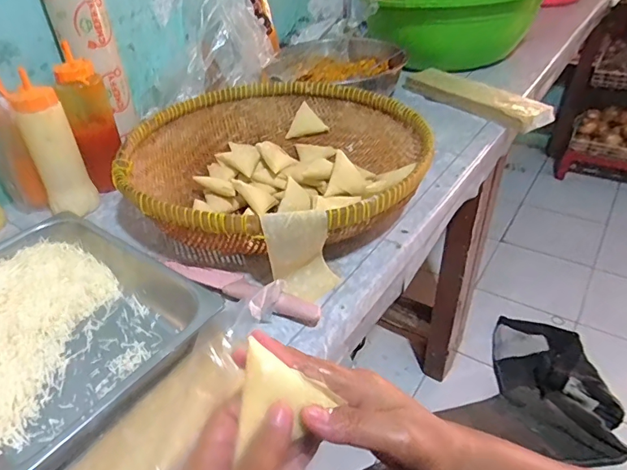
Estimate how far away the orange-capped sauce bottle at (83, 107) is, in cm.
73.4
